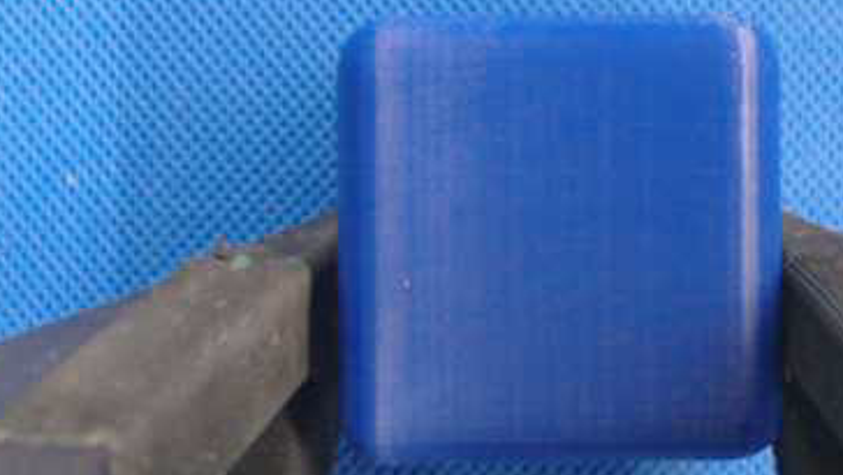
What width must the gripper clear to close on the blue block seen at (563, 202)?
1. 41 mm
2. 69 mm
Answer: 1. 41 mm
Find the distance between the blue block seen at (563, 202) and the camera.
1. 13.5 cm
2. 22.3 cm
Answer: 1. 13.5 cm
